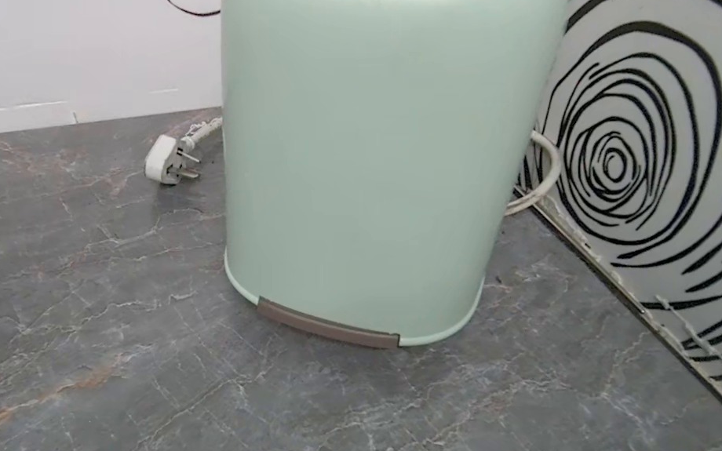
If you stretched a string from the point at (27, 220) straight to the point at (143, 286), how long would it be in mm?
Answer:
110
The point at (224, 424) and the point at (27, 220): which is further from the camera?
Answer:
point at (27, 220)
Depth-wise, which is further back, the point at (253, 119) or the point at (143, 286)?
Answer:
point at (143, 286)
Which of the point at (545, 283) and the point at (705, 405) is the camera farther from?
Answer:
point at (545, 283)
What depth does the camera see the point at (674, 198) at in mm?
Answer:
368
